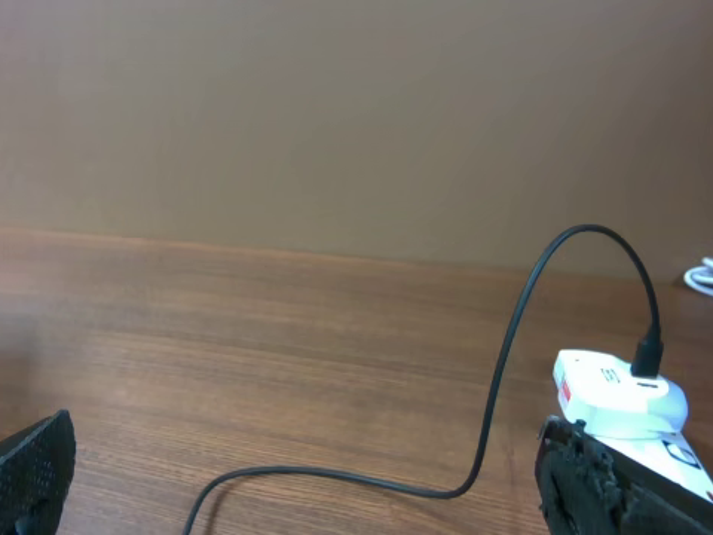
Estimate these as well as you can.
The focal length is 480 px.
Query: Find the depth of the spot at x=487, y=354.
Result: 45.2 cm.
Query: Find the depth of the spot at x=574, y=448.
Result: 8.8 cm.
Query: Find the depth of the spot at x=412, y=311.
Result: 51.5 cm.
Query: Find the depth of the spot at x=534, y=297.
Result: 55.7 cm.
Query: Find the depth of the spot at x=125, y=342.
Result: 43.4 cm.
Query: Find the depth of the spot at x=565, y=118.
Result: 54.2 cm.
